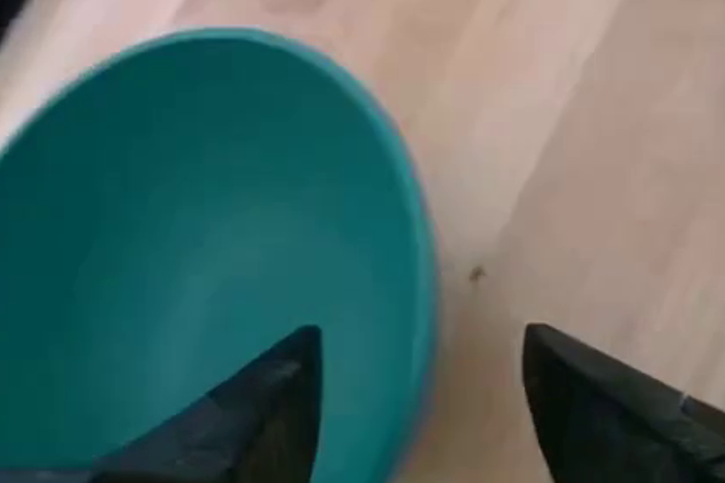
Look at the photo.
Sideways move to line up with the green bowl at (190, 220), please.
Approximately 7 centimetres left.
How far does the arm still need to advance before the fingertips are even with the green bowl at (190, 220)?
Roughly 8 centimetres.
